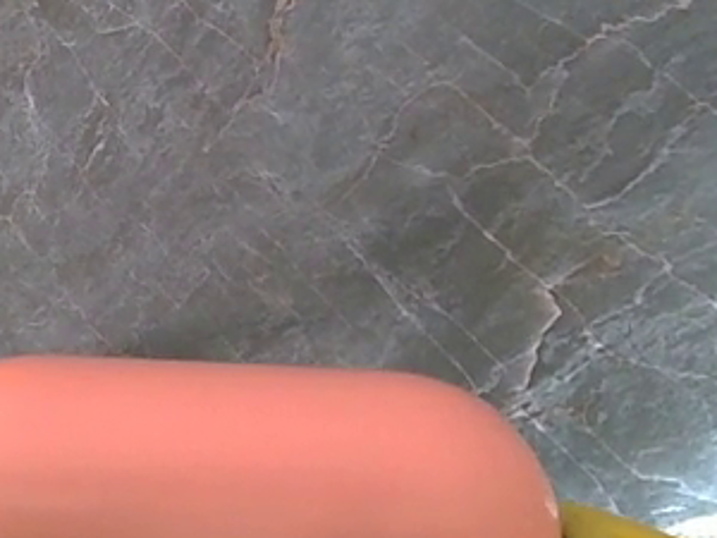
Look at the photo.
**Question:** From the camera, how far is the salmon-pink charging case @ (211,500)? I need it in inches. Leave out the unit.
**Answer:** 2.8

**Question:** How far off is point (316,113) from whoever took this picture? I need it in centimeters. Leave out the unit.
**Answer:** 16.2

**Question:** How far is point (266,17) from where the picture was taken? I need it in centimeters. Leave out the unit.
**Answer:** 15.9

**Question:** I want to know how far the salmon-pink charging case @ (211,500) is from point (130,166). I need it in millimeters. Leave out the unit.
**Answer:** 122

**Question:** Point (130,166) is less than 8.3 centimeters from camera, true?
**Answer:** no

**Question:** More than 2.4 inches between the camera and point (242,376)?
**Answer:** yes

